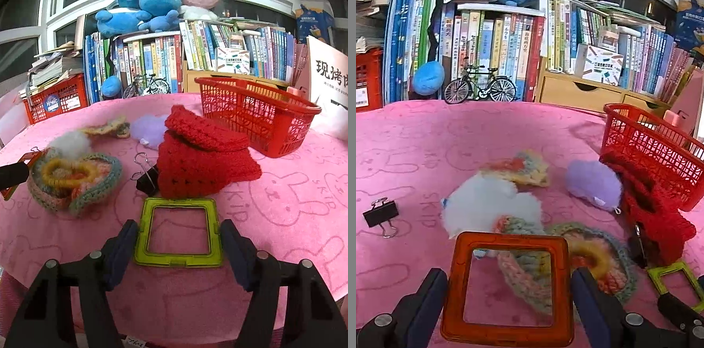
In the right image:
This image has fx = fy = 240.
Q1. Tell me: the spot at pixel (440, 52) or the spot at pixel (383, 119), which is nearer the camera?
A1. the spot at pixel (383, 119)

Q2. Tell me: the spot at pixel (622, 208) or the spot at pixel (609, 285), which is nearer the camera?
A2. the spot at pixel (609, 285)

Q3. Tell me: the spot at pixel (495, 185) or the spot at pixel (620, 32), which is nearer the camera?
A3. the spot at pixel (495, 185)

Q4. Quick check: how far is the spot at pixel (622, 208) from the spot at pixel (440, 52)?
A4. approximately 484 mm

